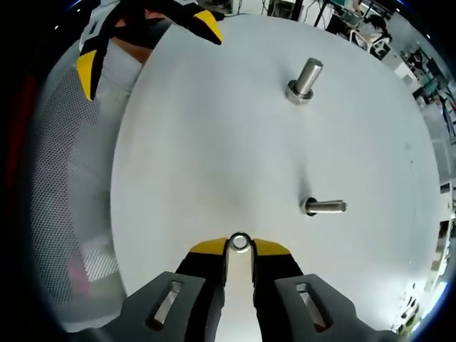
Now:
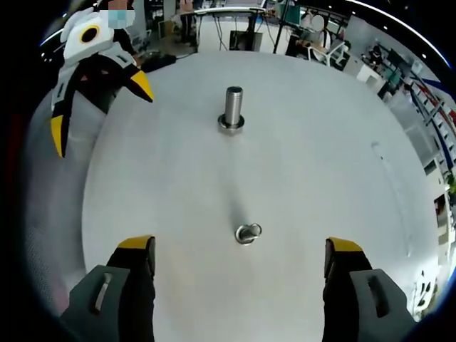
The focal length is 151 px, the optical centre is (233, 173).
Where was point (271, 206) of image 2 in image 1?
[331, 184]
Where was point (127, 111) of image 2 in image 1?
[173, 63]
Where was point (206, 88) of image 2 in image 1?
[266, 51]
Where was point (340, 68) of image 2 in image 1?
[379, 58]
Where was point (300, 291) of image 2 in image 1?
[336, 268]
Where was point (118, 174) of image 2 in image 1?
[167, 130]
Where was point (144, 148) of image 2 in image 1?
[201, 103]
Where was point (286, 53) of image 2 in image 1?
[327, 29]
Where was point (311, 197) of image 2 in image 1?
[360, 182]
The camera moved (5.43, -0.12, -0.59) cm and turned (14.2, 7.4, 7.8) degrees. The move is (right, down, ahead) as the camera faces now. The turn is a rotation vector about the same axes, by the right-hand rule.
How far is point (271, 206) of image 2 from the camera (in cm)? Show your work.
Same point in image 1: (331, 184)
Lens distortion: too large to triangulate
Depth by eye ≈ 16.2 cm
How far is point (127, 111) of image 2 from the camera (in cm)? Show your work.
Same point in image 1: (173, 63)
Lens distortion: too large to triangulate
Depth by eye ≈ 22.3 cm
